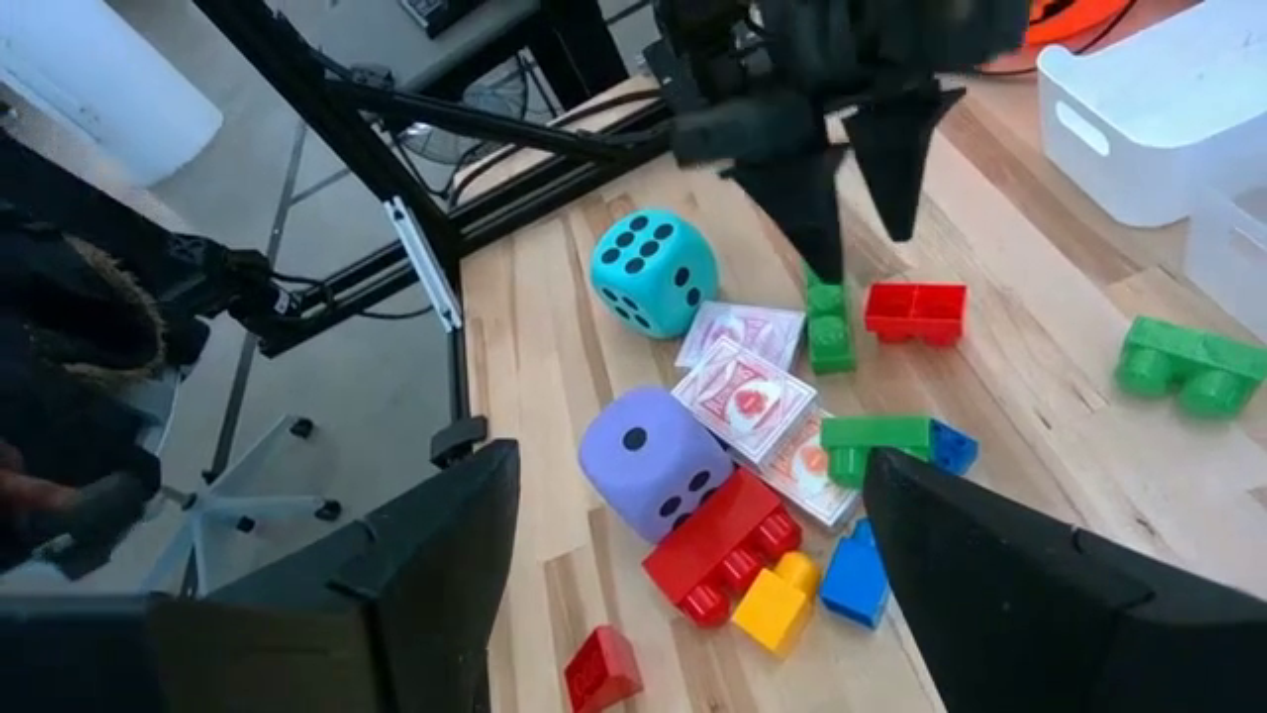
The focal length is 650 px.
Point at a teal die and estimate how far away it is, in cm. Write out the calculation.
Position in the image: (654, 264)
Edge pixels: (611, 227), (695, 311)
Apparent span = sqrt((695 - 611)^2 + (311 - 227)^2) = 119 px
Real span: about 10.0 cm
Depth = focal length * real span / apparent span = 650 * 10.0 / 119 = 54.6 cm
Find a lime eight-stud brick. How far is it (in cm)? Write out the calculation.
Position in the image: (1176, 357)
Edge pixels: (1181, 405), (1203, 331)
Apparent span = sqrt((1203 - 1181)^2 + (405 - 331)^2) = 77 px
Real span: about 4.4 cm
Depth = focal length * real span / apparent span = 650 * 4.4 / 77 = 37.1 cm
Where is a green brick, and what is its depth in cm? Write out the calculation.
Position in the image: (834, 357)
Edge pixels: (831, 317), (831, 371)
Apparent span = 371 - 317 = 54 px
Real span: about 3.9 cm
Depth = focal length * real span / apparent span = 650 * 3.9 / 54 = 46.9 cm
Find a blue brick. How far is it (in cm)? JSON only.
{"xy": [856, 583], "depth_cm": 36.7}
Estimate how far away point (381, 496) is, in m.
1.722
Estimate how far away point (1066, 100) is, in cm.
44.2
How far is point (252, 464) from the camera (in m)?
1.917
